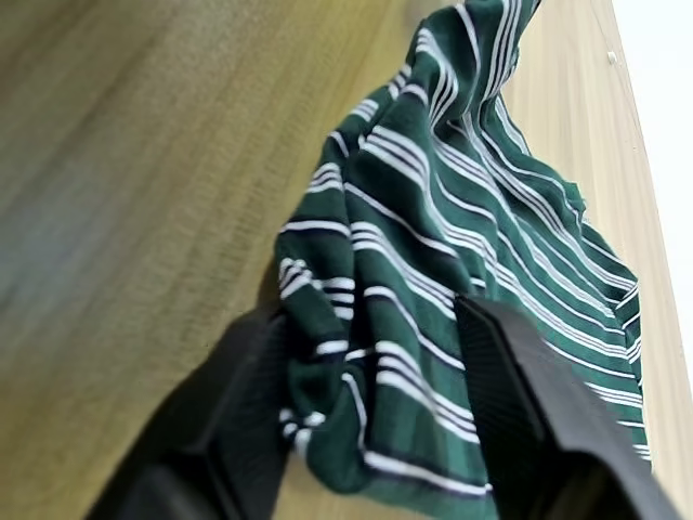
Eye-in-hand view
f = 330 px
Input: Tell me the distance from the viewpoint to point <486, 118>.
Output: ~19.4 centimeters
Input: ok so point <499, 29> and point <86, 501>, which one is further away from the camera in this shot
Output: point <499, 29>
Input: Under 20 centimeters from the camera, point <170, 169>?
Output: yes
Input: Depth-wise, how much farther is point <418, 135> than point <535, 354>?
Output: ~6.0 centimeters
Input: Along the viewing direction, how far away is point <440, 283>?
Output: ~12.7 centimeters
